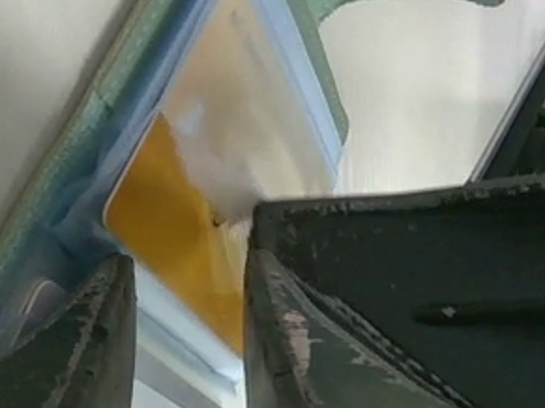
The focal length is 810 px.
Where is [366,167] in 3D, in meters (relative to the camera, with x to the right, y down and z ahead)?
(0.030, -0.012, 0.268)

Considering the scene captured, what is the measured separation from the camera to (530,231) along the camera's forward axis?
0.16 m

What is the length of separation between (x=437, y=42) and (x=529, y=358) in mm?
173

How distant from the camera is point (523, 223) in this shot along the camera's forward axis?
0.16m

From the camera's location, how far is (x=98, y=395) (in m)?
0.10

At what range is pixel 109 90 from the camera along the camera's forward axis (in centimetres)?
13.3

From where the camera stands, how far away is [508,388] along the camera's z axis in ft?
0.48

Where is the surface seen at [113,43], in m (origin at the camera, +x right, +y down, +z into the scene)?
(-0.028, -0.028, 0.137)

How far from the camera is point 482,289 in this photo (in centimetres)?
15.4

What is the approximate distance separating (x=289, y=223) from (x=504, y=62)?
27.5cm

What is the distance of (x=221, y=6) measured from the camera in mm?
151

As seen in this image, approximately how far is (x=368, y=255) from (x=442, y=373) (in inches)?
0.98

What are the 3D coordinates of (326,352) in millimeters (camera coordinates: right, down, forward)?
(6, 17, 95)

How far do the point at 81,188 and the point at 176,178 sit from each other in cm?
2.6

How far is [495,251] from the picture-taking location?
15.7cm

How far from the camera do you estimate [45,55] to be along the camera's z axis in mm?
125

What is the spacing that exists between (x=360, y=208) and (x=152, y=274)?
0.138 ft
